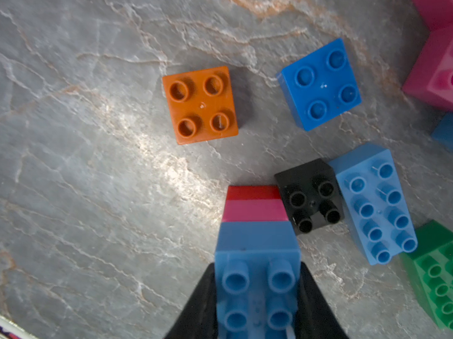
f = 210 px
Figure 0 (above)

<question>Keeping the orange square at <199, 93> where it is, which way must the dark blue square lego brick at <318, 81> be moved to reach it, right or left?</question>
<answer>Left</answer>
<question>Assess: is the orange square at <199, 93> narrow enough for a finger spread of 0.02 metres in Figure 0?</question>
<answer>Nope</answer>
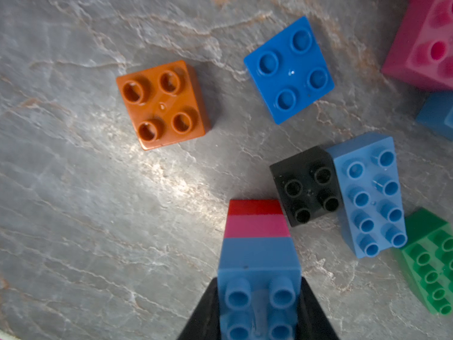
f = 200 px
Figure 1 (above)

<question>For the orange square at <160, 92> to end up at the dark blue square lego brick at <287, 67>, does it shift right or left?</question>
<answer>Right</answer>
